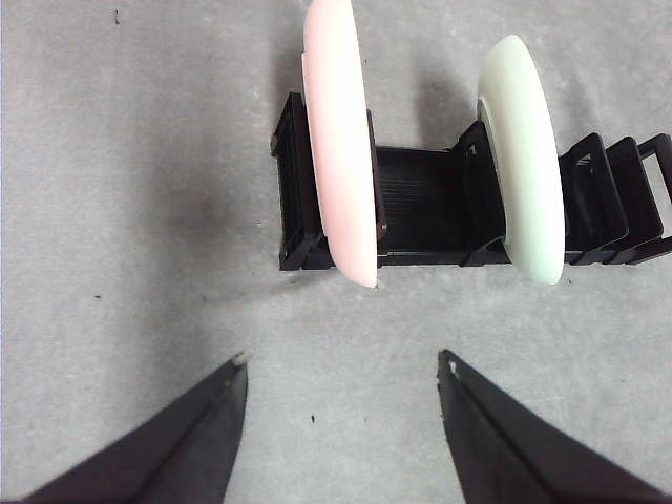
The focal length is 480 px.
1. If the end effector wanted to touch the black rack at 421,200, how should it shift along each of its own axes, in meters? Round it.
right 0.07 meters / down 0.04 meters / forward 0.34 meters
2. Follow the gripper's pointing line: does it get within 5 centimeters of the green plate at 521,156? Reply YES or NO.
NO
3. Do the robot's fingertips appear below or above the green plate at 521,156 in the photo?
below
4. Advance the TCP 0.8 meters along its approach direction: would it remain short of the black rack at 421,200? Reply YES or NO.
NO
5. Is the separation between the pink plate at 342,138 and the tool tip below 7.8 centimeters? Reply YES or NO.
NO
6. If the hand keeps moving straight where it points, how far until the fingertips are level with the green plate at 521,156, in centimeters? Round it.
21 centimeters
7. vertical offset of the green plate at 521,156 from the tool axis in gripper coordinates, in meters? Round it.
up 0.02 meters
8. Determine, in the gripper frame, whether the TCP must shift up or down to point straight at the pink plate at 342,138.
up
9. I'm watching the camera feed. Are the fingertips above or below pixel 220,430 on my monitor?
above
